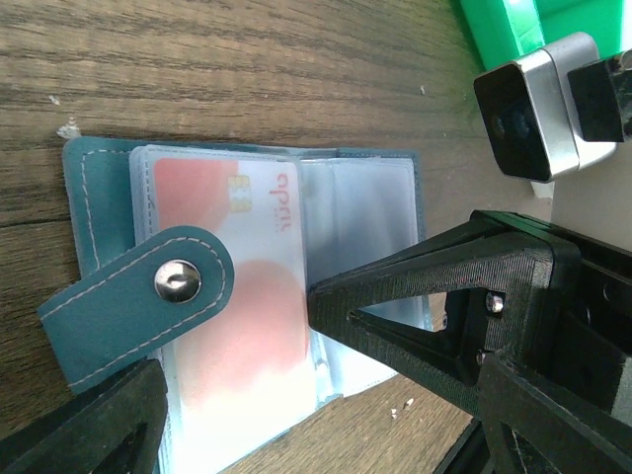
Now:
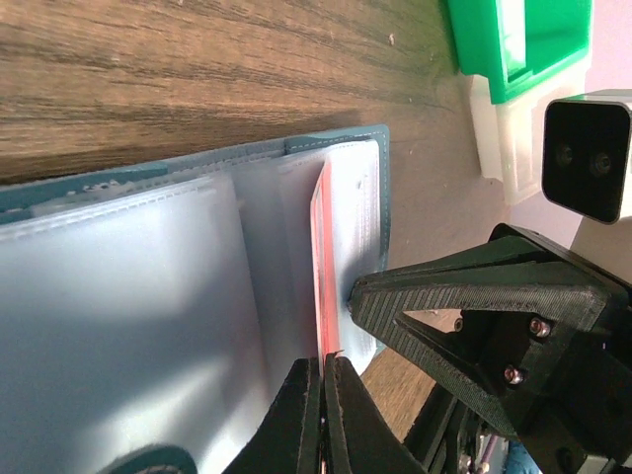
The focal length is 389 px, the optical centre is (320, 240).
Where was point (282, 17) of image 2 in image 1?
[331, 91]
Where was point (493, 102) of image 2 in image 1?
hidden
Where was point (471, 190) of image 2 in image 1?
[523, 209]
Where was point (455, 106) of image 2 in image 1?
hidden
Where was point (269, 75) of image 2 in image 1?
[322, 131]
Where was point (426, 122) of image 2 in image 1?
[463, 152]
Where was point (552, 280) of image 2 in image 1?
moved
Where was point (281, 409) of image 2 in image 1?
on the gripper
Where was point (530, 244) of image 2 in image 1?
moved
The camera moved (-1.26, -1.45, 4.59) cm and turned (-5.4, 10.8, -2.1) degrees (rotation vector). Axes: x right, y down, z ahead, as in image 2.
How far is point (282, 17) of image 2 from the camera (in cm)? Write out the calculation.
Same point in image 1: (331, 91)
Lens distortion: small
Without the rotation = (331, 91) rotated by (5.4, -10.8, 2.1) degrees = (262, 44)
Disparity in y = 44 − 17 = 27 px
Pixels from centre = 44 − 240 = -196 px
Depth = (focal length × move down − pixels from centre × move ahead) / disparity = (389 × (-1.45) − (-196) × 4.59) / 27 = (-564.05 − (-899.64)) / 27 = 335.59 / 27 = 12.4 cm
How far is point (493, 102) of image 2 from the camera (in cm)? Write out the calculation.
Same point in image 1: hidden, so can't triangulate
Estimated depth ≈ 27.0 cm
